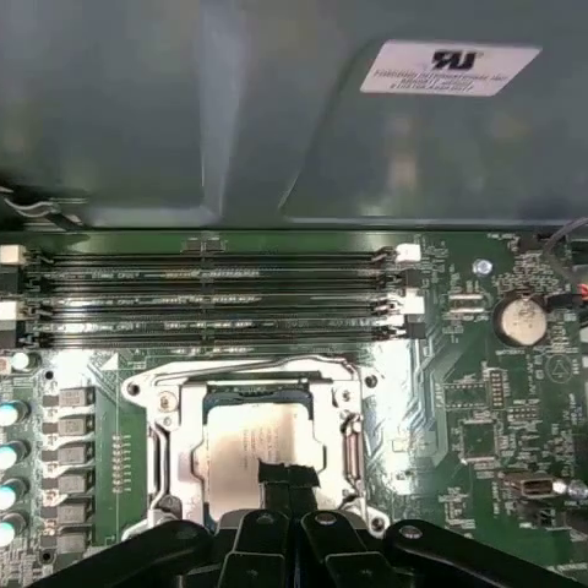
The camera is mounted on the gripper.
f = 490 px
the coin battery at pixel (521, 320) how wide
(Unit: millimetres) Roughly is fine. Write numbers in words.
twenty-three millimetres
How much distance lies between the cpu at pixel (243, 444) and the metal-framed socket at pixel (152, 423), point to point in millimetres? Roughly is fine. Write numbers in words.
thirty-five millimetres
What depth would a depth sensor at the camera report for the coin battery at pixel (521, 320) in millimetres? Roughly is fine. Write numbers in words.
two hundred four millimetres
